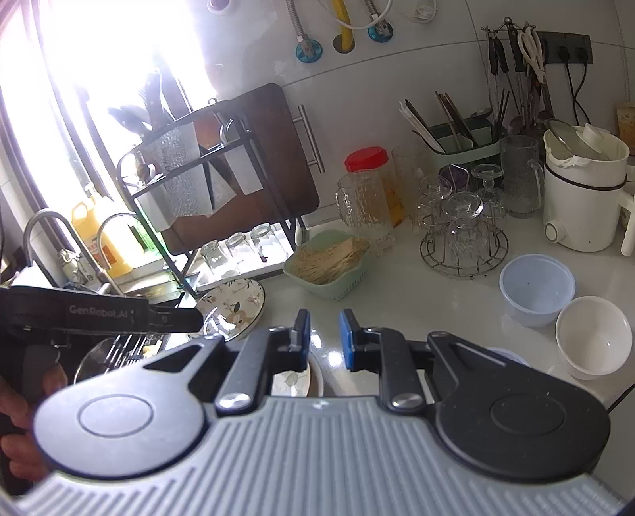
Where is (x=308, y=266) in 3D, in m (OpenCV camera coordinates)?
(-0.022, 0.043, 0.531)

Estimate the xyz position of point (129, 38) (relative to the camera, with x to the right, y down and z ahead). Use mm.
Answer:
(-539, -576, 538)

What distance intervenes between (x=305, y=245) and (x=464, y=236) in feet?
0.988

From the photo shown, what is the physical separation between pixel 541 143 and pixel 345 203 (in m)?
0.417

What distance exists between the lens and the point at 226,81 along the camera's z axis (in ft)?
1.852

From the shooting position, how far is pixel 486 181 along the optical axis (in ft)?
1.472

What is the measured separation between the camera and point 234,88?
575mm

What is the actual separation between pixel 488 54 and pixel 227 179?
0.613 meters

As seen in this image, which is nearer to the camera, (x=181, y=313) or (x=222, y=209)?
(x=181, y=313)

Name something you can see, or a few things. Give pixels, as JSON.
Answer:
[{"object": "white bowl", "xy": [593, 337]}]

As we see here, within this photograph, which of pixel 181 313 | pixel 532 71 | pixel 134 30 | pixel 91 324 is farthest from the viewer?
pixel 134 30

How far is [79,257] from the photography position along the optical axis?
2.962 feet

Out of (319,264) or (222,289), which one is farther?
(222,289)

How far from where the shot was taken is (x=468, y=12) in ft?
1.451

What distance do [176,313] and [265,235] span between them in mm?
479

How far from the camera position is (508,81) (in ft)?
1.577

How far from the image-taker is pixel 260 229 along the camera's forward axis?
64.3 cm

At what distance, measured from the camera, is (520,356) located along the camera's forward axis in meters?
0.297
